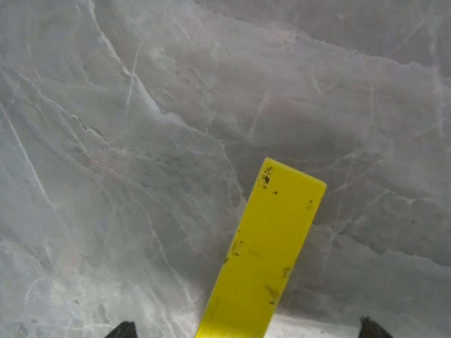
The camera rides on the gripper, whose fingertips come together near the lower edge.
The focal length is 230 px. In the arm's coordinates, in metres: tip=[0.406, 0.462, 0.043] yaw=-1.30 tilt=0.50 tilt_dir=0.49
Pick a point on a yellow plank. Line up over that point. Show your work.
Yellow plank: at (261, 261)
Spot straight below the gripper: (241, 324)
Gap right in the image ≈ 0.009 m
Gap up in the image ≈ 0.026 m
Image right, in the arm's axes = (cos(yaw), sin(yaw)) = (cos(-1.30), sin(-1.30)) = (0.267, -0.964)
Image up, in the arm's axes = (-sin(yaw), cos(yaw)) = (0.964, 0.267)
Move = gap right * image right + gap up * image up = 0.009 * (0.267, -0.964) + 0.026 * (0.964, 0.267) = (0.027, -0.002) m
Target = tip + move = (0.406, 0.462) + (0.027, -0.002) = (0.433, 0.460) m
Length of the move = sqrt(0.027^2 + (-0.002)^2) = 0.027 m
Already lined up (within 0.02 m)? 0.027 >= 0.02, so no
